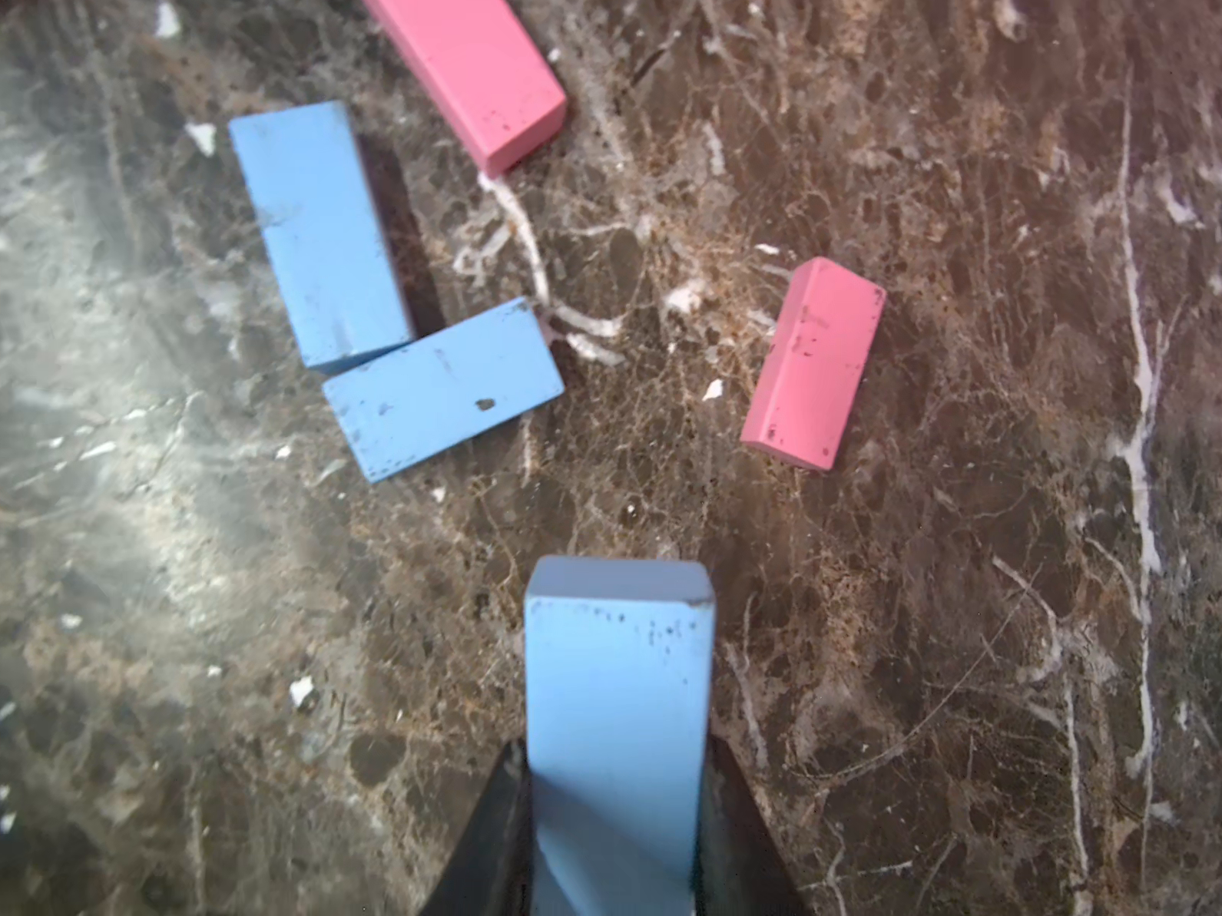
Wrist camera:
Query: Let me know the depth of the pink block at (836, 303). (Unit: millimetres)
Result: 169 mm
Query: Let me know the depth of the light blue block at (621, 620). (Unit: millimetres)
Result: 76 mm
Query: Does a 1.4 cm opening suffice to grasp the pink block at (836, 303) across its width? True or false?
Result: False
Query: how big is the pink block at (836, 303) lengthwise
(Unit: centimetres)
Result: 6.2 cm
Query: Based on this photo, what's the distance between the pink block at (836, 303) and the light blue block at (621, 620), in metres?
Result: 0.138 m
